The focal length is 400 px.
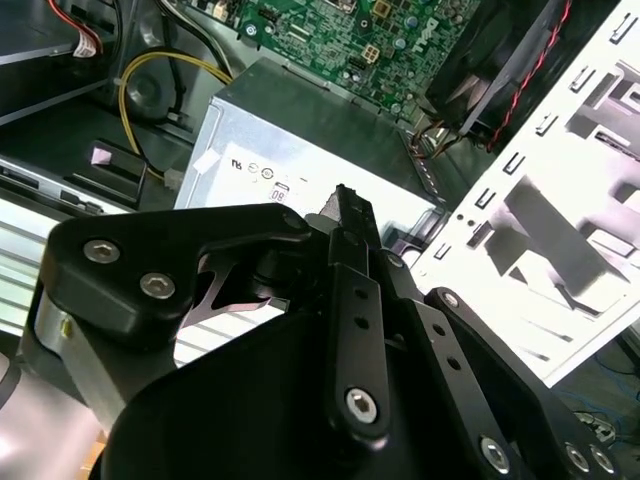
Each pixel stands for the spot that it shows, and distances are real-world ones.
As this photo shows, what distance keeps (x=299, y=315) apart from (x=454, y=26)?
293 mm

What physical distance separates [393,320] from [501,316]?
420 millimetres

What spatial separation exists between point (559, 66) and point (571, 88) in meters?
0.01

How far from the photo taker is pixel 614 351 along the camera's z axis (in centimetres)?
158.2

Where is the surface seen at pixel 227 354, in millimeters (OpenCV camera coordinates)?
(-17, 22, 73)

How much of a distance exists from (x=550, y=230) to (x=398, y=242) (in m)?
0.18

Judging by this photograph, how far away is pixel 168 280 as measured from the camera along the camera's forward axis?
0.256 feet

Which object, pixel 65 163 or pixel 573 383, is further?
pixel 573 383

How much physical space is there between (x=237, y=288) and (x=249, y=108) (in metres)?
0.13

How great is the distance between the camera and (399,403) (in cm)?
7.9

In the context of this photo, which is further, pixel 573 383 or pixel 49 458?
pixel 573 383

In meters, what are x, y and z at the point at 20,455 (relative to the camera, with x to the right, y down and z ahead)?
(-0.280, 0.205, 0.368)

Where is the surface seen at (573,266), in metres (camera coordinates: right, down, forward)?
(0.184, 0.021, 0.284)

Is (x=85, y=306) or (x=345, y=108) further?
(x=345, y=108)

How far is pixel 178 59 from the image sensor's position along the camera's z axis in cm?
32.7

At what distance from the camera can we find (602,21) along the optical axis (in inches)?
6.34

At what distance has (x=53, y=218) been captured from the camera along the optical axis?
22.0cm

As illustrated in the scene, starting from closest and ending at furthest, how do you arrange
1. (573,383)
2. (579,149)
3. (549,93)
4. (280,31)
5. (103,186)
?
(549,93), (103,186), (280,31), (579,149), (573,383)

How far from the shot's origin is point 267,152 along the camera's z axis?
21.0 centimetres

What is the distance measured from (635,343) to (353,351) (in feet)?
4.55

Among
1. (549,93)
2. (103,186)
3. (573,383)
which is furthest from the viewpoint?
(573,383)

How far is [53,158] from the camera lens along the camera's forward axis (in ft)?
0.77

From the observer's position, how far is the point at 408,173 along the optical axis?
24.6 cm
